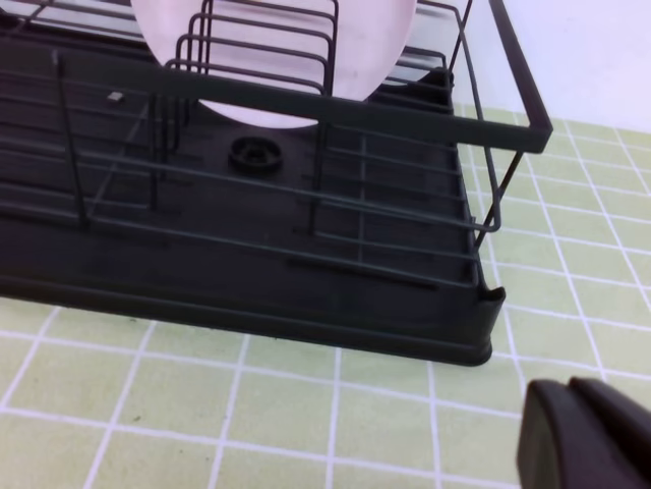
camera depth of the spot at pixel (402, 431) (cm): 31
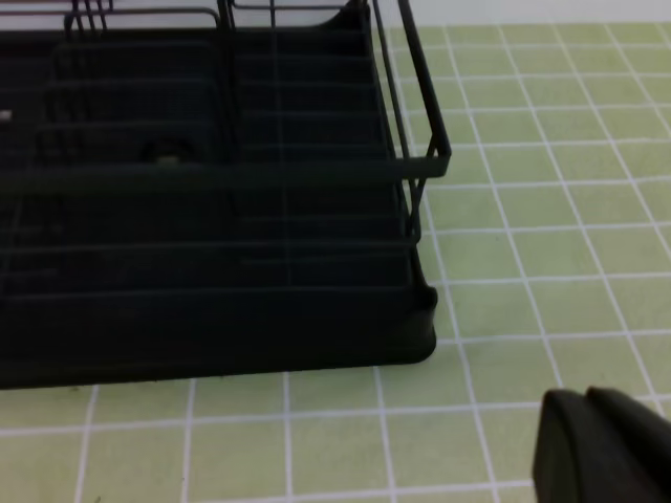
camera depth of the spot at pixel (309, 41) (cm): 51
